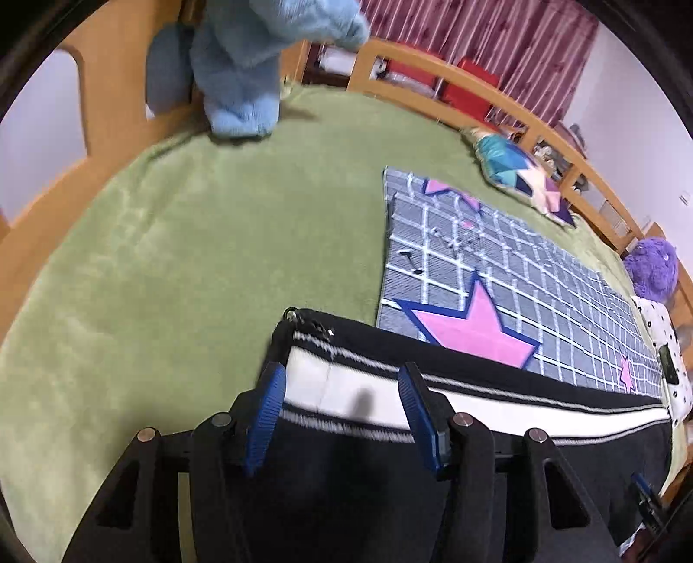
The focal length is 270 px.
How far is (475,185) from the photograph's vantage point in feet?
1.636

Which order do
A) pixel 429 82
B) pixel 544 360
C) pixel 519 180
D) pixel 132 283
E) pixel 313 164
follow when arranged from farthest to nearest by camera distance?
1. pixel 429 82
2. pixel 519 180
3. pixel 313 164
4. pixel 544 360
5. pixel 132 283

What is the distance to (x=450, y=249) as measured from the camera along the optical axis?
0.280 m

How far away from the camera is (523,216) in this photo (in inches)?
19.71

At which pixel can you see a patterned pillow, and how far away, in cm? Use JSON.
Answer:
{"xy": [520, 178], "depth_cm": 52.0}

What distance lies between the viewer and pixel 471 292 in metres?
0.254

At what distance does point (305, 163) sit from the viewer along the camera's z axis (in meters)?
0.342

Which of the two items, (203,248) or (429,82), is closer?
(203,248)

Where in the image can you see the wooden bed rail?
[439,71]

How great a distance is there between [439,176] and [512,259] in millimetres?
237

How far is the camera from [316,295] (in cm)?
21.1

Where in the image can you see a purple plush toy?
(650, 264)

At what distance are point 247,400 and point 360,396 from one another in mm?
74

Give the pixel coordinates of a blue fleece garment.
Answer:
[243,65]

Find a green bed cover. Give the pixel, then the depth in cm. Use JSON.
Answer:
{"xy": [195, 260], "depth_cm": 19.9}

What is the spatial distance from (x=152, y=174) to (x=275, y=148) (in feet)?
0.624

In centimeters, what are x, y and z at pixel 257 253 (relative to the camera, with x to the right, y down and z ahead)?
(-7.4, -4.1, 22.1)

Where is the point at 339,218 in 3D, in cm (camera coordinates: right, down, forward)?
(-0.3, -8.9, 28.1)

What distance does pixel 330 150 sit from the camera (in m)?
0.393

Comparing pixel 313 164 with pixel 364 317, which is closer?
pixel 364 317

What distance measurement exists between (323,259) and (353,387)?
0.424 feet

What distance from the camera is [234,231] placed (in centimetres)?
23.0
